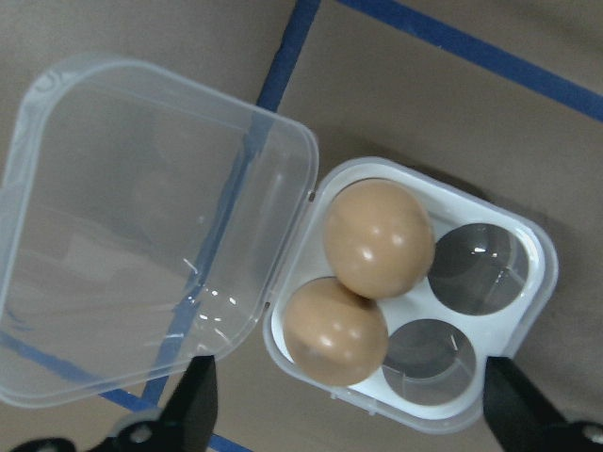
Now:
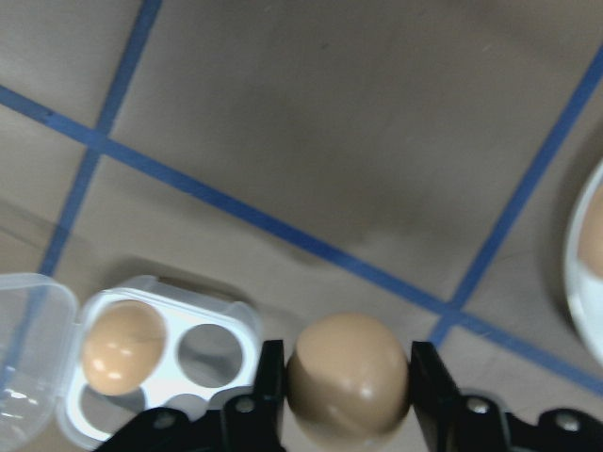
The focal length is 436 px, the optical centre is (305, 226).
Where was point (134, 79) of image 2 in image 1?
out of view
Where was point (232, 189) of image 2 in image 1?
[494, 37]
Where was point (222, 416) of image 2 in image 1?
on the gripper
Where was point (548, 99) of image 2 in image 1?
out of view
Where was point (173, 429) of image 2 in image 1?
on the gripper
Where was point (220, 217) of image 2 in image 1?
[474, 77]
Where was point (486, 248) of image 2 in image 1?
out of view
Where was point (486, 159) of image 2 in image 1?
out of view
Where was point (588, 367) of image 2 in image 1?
out of view
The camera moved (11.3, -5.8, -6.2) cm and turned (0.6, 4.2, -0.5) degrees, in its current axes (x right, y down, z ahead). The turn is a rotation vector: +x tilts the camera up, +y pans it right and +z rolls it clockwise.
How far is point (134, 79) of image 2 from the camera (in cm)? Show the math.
In image 1: out of view, so can't triangulate
Estimated depth ≈ 25.0 cm
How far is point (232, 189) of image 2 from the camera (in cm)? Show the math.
In image 1: (494, 37)
Lens distortion: small
With the camera's turn undone = (494, 37) rotated by (-0.6, -4.2, 0.5) degrees = (458, 49)
Parallax in x = 458 − 232 = 226 px
Pixels from centre = 458 − 305 = 153 px
Depth = (focal length × move right − pixels from centre × move ahead) ÷ parallax = (436 × 11.3 − 153 × (-6.2)) ÷ 226 = (4926.8 − (-948.6)) ÷ 226 = 5875.4 ÷ 226 = 26.0 cm
